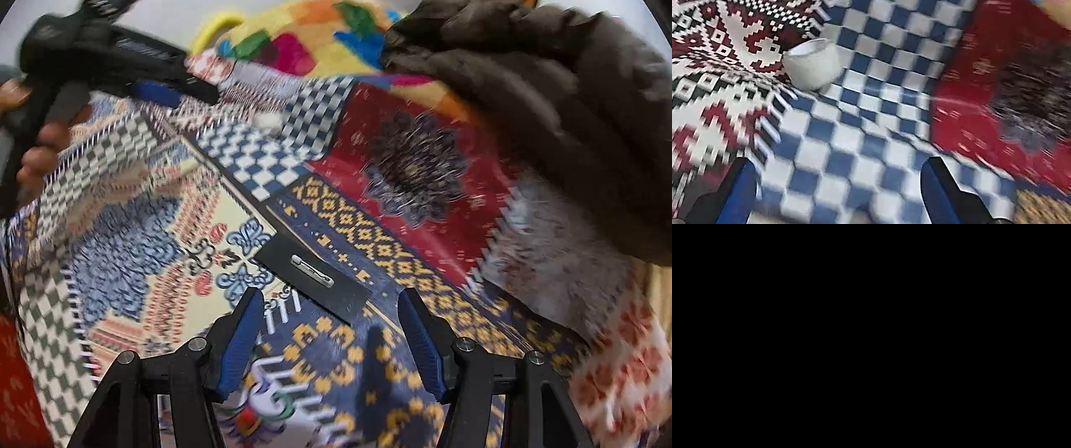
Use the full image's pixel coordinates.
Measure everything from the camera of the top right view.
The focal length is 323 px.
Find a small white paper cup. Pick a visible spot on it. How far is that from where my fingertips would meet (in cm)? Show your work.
Where the fingertips would meet: pixel (838, 166), depth ≈ 13.1 cm
Small white paper cup: pixel (813, 67), depth ≈ 20.2 cm
Ahead = object depth − fingertip depth = 20.2 − 13.1 = 7.1 cm
Right of the fingertips ≈ -1.6 cm
Down from the fingertips ≈ -4.4 cm
Distance = √(ahead² + right² + down²) = √(7.1² + (-1.6)² + (-4.4)²) = 8.5 cm
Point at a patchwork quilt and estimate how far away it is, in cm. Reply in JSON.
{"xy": [875, 112], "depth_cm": 21.6}
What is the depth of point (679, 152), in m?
0.150
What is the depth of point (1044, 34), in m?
0.185
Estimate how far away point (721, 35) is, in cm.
22.6
